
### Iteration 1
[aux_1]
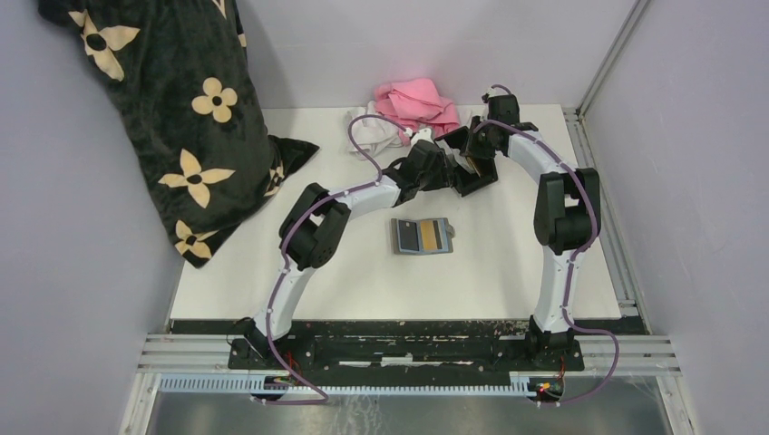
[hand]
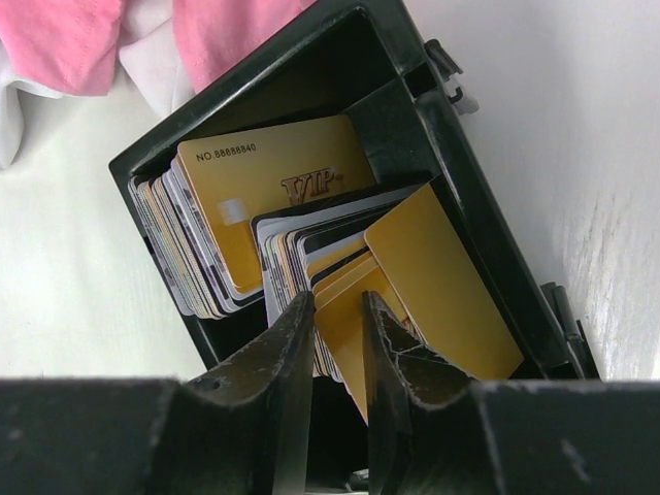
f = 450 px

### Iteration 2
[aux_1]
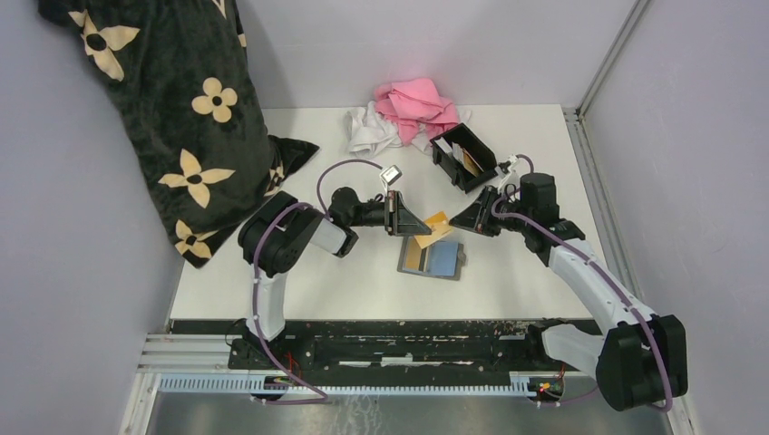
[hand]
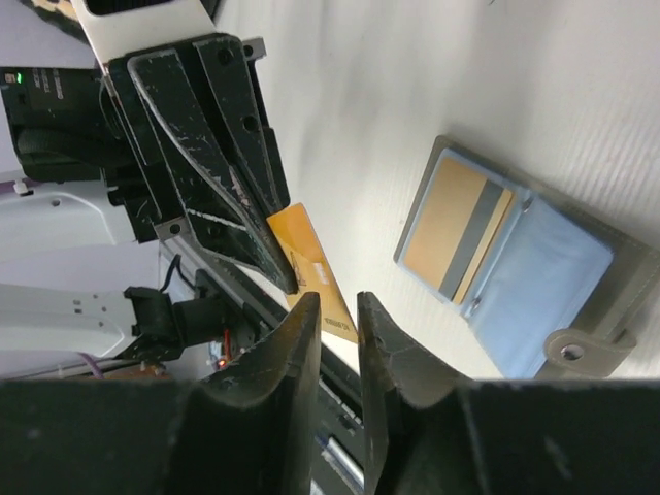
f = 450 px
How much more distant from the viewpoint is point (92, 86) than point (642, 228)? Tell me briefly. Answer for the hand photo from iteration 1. Point (92, 86) is 59 millimeters farther back.
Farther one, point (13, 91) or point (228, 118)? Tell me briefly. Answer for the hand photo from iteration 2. My answer is point (13, 91).
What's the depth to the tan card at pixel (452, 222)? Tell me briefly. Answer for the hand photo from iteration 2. Its depth is about 292 millimeters.
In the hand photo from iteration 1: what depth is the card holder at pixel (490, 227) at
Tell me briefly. 123 millimeters, roughly.
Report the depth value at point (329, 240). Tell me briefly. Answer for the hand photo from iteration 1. Point (329, 240) sits about 141 millimeters away.
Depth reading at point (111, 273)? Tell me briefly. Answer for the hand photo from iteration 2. Looks like 839 millimeters.
